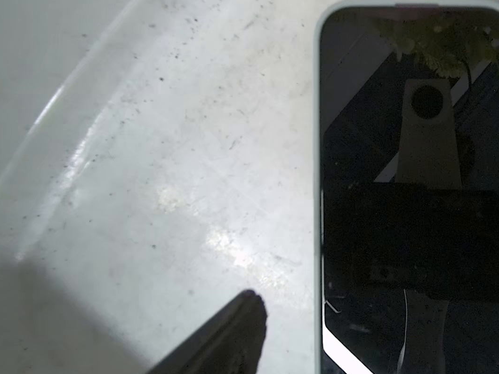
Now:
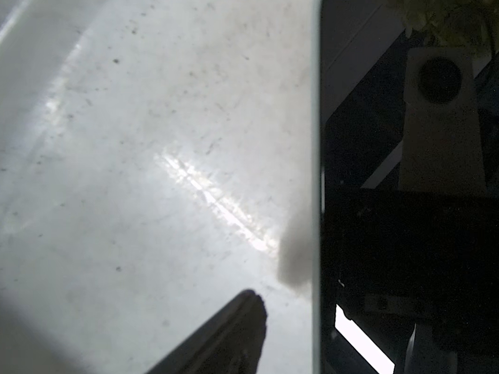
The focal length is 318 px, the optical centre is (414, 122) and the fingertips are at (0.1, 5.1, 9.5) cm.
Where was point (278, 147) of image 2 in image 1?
[286, 142]
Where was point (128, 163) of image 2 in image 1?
[167, 158]
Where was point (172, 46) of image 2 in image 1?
[206, 67]
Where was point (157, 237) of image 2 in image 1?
[188, 218]
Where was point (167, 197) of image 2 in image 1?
[197, 185]
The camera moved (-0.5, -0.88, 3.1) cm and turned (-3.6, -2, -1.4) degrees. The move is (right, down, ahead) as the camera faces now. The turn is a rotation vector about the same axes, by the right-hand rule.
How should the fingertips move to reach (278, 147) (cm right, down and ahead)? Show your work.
Match in image 1: (286, 142)
Lens distortion: small
Without the rotation = (286, 142) rotated by (3.6, 2, 1.4) degrees = (299, 119)
Parallax in y = 119 - 147 = -28 px
Pixels from centre = 119 - 122 = -3 px
Depth = (focal length * move down - pixels from centre * move ahead) / parallax = (318 * (-0.88) - (-3) * 3.1) / (-28) = (-279.84 - (-9.3)) / (-28) = -270.54 / (-28) = 9.7 cm
Right of the camera = (x - centre x) * depth / focal length = (278 - 414) * 9.7 / 318 = -4.1 cm
Down from the camera = (y - centre y) * depth / focal length = (147 - 122) * 9.7 / 318 = 0.8 cm
From the fingertips = (right, down, depth) - fingertips = (-4.1, 0.8, 9.7) - (0.1, 5.1, 9.5) = (-4.2, -4.3, 0.2) cm
Between the fingers? no
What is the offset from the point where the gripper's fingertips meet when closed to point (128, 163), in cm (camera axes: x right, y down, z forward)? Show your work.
Match in image 1: (167, 158)
Lens distortion: small
Without the rotation = (167, 158) rotated by (3.6, 2, 1.4) degrees = (185, 131)
Parallax in x = 185 - 128 = 57 px
Pixels from centre = 185 - 414 = -229 px
Depth = (focal length * move right - pixels from centre * move ahead) / parallax = (318 * (-0.5) - (-229) * 3.1) / 57 = (-159 - (-709.9)) / 57 = 550.9 / 57 = 9.7 cm
Right of the camera = (x - centre x) * depth / focal length = (128 - 414) * 9.7 / 318 = -8.7 cm
Down from the camera = (y - centre y) * depth / focal length = (163 - 122) * 9.7 / 318 = 1.3 cm
From the fingertips = (right, down, depth) - fingertips = (-8.7, 1.3, 9.7) - (0.1, 5.1, 9.5) = (-8.8, -3.8, 0.2) cm
Between the fingers? no
